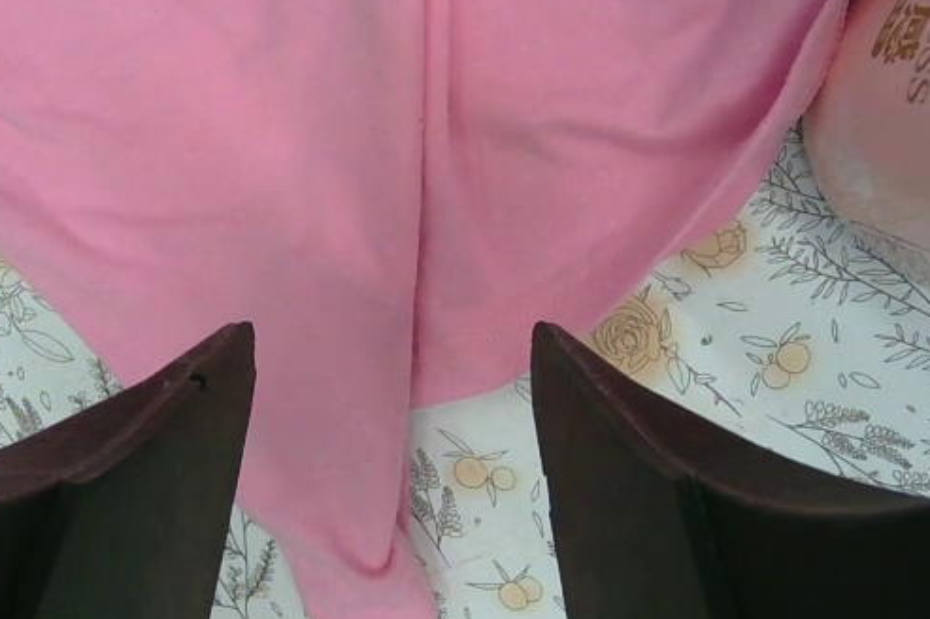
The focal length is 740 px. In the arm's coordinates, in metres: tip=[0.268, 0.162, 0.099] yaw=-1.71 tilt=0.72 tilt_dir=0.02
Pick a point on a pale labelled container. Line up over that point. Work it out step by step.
Pale labelled container: at (900, 127)
Spot straight below the gripper: (428, 269)
Error right in the image ≈ 0.105 m
Error up in the image ≈ 0.042 m
Image right, in the arm's axes = (cos(yaw), sin(yaw)) = (cos(-1.71), sin(-1.71)) = (-0.139, -0.990)
Image up, in the arm's axes = (-sin(yaw), cos(yaw)) = (0.990, -0.139)
Move = error right * image right + error up * image up = 0.105 * (-0.139, -0.990) + 0.042 * (0.990, -0.139) = (0.027, -0.110) m
New position = tip + move = (0.268, 0.162) + (0.027, -0.110) = (0.295, 0.052) m
Distance to move = sqrt(0.027^2 + (-0.110)^2) = 0.113 m
Lined up before moving (within 0.02 m)? 0.113 >= 0.02, so no
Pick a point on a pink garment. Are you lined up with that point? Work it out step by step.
Pink garment: at (372, 70)
Spot straight below the gripper: (428, 269)
Error right in the image ≈ -0.016 m
Error up in the image ≈ 0.057 m
Image right, in the arm's axes = (cos(yaw), sin(yaw)) = (cos(-1.71), sin(-1.71)) = (-0.139, -0.990)
Image up, in the arm's axes = (-sin(yaw), cos(yaw)) = (0.990, -0.139)
Move = error right * image right + error up * image up = -0.016 * (-0.139, -0.990) + 0.057 * (0.990, -0.139) = (0.059, 0.008) m
New position = tip + move = (0.268, 0.162) + (0.059, 0.008) = (0.327, 0.170) m
Distance to move = sqrt(0.059^2 + 0.008^2) = 0.060 m
Lined up (within 0.02 m)? 0.060 >= 0.02, so no
